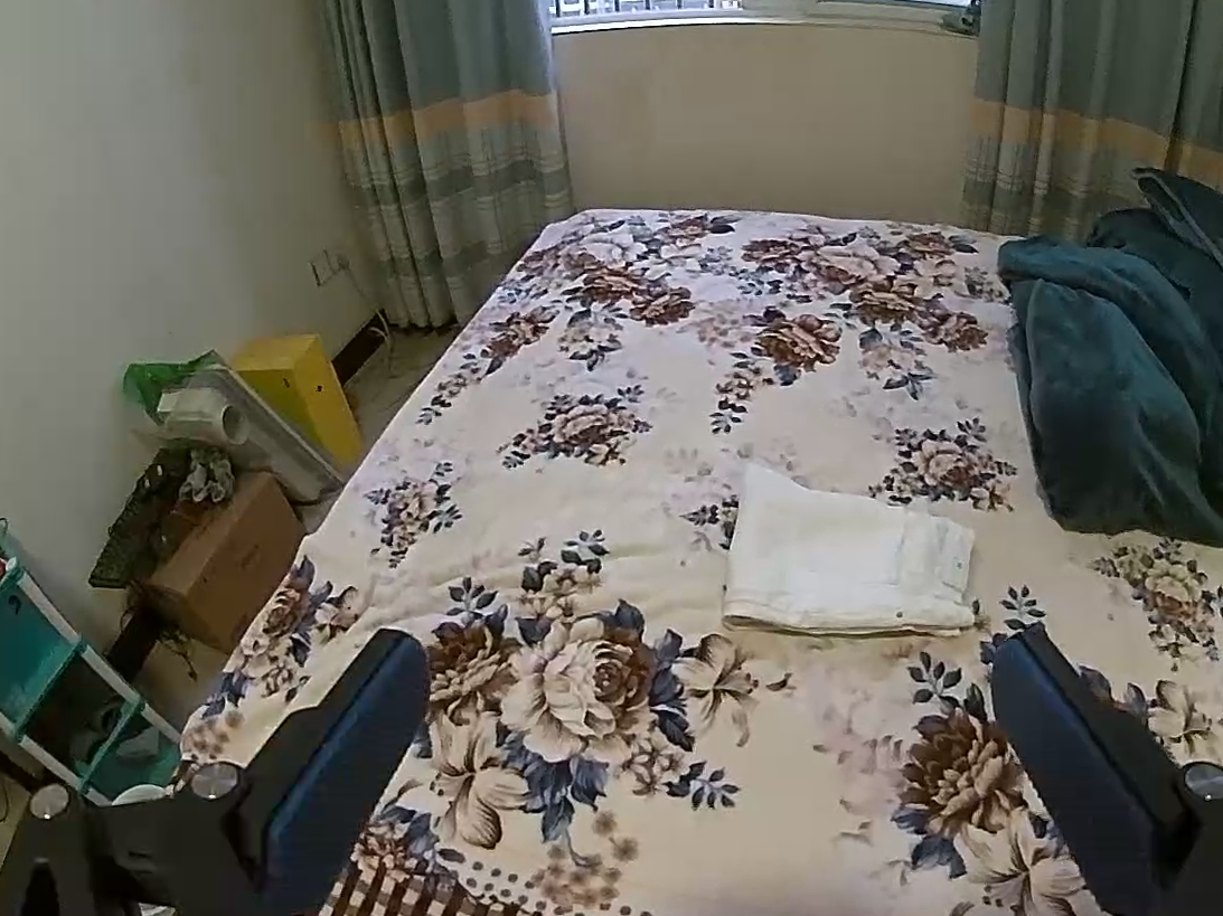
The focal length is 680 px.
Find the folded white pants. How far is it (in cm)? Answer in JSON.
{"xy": [848, 570], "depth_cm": 78.9}
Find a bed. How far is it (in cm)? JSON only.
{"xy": [658, 805], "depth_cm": 59.4}
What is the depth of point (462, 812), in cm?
58.0
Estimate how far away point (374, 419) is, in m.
1.878
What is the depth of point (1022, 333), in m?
1.131
